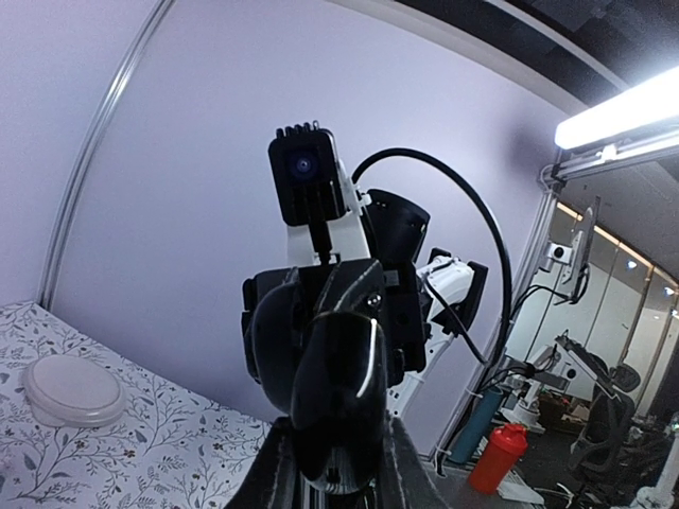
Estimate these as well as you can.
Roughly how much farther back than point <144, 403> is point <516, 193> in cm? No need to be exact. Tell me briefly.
In this image, point <516, 193> is behind point <144, 403> by roughly 19 centimetres.
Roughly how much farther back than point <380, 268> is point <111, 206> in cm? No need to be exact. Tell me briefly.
In this image, point <111, 206> is behind point <380, 268> by roughly 53 centimetres.
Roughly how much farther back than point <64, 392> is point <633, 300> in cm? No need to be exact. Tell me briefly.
In this image, point <633, 300> is behind point <64, 392> by roughly 308 centimetres.
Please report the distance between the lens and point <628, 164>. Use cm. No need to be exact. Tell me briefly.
Along the camera's viewing axis, point <628, 164> is 47 centimetres out.
